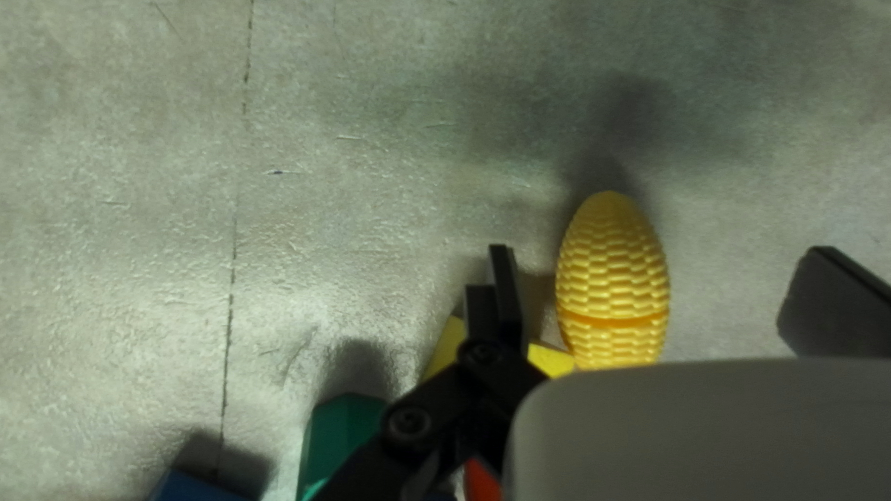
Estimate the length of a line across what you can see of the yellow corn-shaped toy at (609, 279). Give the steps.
Real size ≈ 3.6 cm
Endpoints: (554, 283), (668, 276)
Apparent size = √((668 - 554)² + (283 - 276)²) = 114 px
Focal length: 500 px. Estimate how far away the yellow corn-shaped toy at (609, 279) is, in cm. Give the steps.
Depth = focal length × real size / apparent size = 500 × 3.6 / 114 = 15.8 cm
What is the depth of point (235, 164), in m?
0.16
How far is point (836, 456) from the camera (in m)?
0.07
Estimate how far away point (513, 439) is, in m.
0.07
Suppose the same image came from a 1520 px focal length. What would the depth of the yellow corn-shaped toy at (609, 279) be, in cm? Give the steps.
Depth = focal length × real size / apparent size = 1520 × 3.6 / 114 = 48.0 cm
